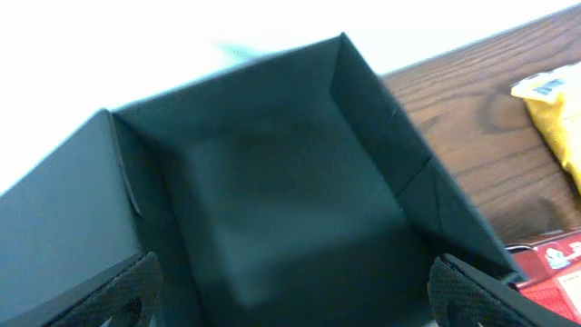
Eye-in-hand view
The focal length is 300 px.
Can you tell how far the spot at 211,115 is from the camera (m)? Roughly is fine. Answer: roughly 0.26 m
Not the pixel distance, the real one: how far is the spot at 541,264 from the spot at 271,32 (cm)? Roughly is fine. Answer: roughly 26 cm
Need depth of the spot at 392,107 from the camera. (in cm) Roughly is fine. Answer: roughly 21 cm
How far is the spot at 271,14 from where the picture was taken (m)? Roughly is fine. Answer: roughly 0.23 m
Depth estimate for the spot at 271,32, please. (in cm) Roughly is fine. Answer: roughly 24 cm
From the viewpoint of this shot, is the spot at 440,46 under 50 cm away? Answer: yep
